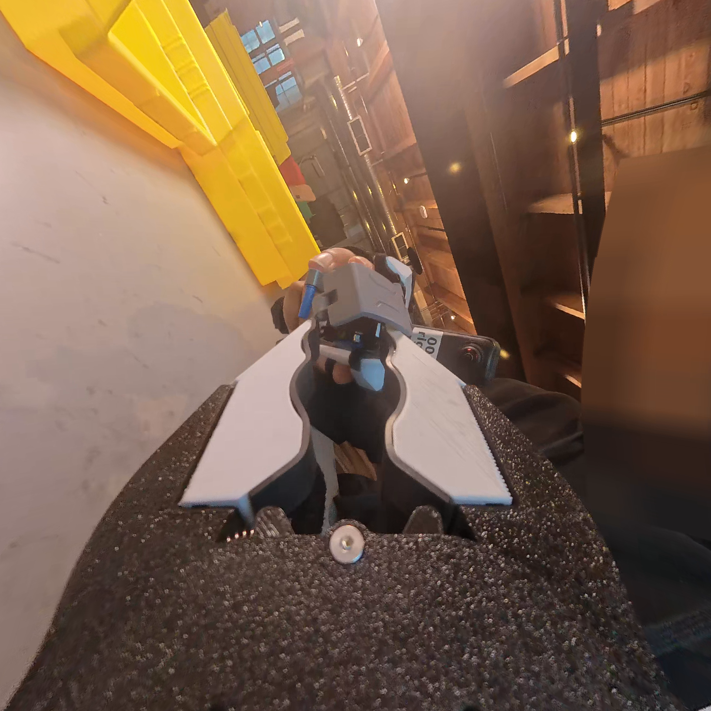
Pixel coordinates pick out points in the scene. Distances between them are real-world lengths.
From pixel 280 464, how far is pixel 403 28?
456.4 centimetres

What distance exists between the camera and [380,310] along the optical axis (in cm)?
12.7

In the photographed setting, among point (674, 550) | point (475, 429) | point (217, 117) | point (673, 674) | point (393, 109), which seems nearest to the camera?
point (475, 429)

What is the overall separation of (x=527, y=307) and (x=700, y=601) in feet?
15.497

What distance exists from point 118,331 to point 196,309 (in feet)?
0.292

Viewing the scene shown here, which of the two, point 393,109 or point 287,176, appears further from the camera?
point 393,109

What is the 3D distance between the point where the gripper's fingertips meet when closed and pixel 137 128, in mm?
340

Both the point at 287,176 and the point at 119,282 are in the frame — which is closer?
the point at 119,282

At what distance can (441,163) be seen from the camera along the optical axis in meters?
3.652

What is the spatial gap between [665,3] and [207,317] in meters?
3.438

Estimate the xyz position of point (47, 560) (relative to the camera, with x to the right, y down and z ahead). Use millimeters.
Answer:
(-89, 59, 86)

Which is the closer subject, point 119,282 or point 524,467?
point 524,467

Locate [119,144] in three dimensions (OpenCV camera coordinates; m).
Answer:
(-0.196, -0.175, 0.248)

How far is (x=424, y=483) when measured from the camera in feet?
0.219

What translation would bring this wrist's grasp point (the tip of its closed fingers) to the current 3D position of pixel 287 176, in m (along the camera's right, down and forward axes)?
(-0.697, -1.833, 2.926)

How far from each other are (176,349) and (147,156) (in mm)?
234

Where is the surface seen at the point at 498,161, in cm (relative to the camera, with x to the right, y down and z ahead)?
(165.4, -224.1, 344.8)

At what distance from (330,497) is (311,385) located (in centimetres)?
25.1

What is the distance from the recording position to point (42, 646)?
76 mm

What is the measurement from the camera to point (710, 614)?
0.171 m

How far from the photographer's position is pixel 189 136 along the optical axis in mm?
323

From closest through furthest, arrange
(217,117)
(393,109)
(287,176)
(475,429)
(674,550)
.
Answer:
(475,429), (674,550), (217,117), (287,176), (393,109)

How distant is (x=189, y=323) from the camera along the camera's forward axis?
0.712 feet

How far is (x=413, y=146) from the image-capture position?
4841mm

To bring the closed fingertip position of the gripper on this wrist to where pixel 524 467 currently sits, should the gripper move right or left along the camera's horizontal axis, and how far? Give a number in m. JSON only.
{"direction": "right", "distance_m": 0.040}

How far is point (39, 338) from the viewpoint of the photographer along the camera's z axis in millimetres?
114

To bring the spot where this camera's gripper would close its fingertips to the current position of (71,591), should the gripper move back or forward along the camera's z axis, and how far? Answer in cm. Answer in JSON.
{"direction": "back", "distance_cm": 10.3}
